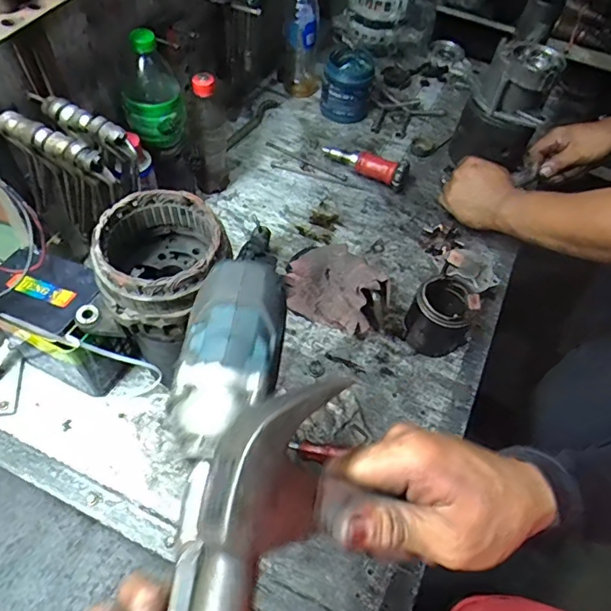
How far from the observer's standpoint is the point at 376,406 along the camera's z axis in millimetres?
643

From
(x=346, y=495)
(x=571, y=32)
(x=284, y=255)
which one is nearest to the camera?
(x=346, y=495)

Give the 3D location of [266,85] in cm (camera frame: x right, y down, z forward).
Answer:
(-7.9, -44.8, 100.7)

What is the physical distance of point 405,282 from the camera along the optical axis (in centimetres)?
76.4

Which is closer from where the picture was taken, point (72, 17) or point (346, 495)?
point (346, 495)

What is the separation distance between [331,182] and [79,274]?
1.550 ft

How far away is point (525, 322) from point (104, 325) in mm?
1196

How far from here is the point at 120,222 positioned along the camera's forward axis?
49.6 centimetres

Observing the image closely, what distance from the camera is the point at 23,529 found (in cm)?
56.0

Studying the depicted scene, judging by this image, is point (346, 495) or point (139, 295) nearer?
point (346, 495)

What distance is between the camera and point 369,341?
69.6 centimetres

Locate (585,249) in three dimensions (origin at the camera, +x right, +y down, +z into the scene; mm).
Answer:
(358, -72, 636)

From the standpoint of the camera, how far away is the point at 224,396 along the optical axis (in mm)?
280

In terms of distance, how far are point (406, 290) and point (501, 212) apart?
0.177m

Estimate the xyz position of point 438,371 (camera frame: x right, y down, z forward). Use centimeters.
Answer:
(18.1, 9.0, 67.7)

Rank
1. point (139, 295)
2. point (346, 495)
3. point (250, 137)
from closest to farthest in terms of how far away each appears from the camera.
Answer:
point (346, 495)
point (139, 295)
point (250, 137)

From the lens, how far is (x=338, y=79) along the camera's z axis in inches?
35.72

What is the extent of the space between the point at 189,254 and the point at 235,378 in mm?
293

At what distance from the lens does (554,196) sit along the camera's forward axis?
671 mm

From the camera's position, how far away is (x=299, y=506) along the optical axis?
0.763 ft

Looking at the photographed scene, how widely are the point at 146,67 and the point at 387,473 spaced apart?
0.568 meters

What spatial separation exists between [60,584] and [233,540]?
0.448 metres

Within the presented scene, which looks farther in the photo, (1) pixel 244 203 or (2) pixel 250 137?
(2) pixel 250 137
